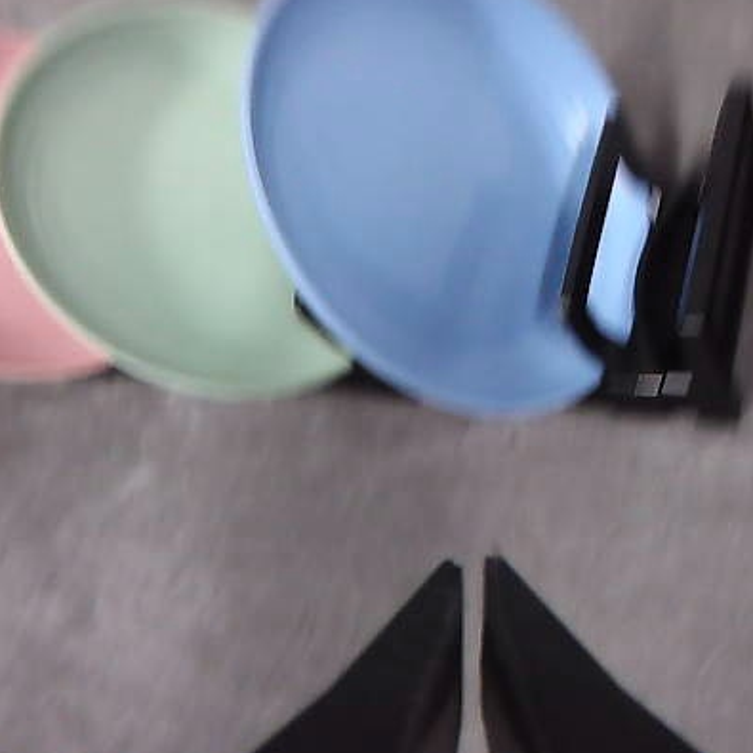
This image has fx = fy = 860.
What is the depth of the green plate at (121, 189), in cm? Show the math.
Physical size ≈ 18.0 cm
Opposite edges: (94, 8), (203, 395)
Apparent size = √((203 - 94)² + (395 - 8)²) = 402 px
Depth = focal length × physical size / apparent size = 860 × 18.0 / 402 = 38.5 cm
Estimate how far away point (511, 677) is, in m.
0.09
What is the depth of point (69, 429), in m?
0.50
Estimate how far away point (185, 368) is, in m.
0.39
